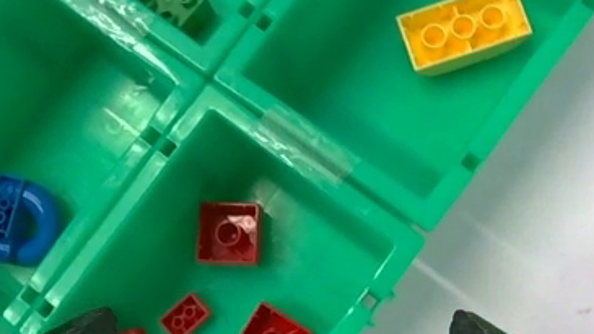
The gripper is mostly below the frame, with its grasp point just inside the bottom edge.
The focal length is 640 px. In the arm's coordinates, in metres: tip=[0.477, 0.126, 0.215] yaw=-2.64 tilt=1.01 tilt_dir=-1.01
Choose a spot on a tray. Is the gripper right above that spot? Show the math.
Tray: pixel (313, 160)
Where the gripper would land: (326, 330)
Offset right in the image ≈ -0.001 m
Offset up in the image ≈ 0.073 m
Image right, in the arm's axes = (cos(yaw), sin(yaw)) = (cos(-2.64), sin(-2.64)) = (-0.877, -0.481)
Image up, in the arm's axes = (-sin(yaw), cos(yaw)) = (0.481, -0.877)
Move = offset right · image right + offset up · image up = -0.001 · (-0.877, -0.481) + 0.073 · (0.481, -0.877) = (0.036, -0.064) m
New position = tip + move = (0.477, 0.126) + (0.036, -0.064) = (0.513, 0.062) m
Length of the move = √(0.036² + (-0.064)²) = 0.073 m
Lined up (within 0.02 m)? 0.073 ≥ 0.02, so no
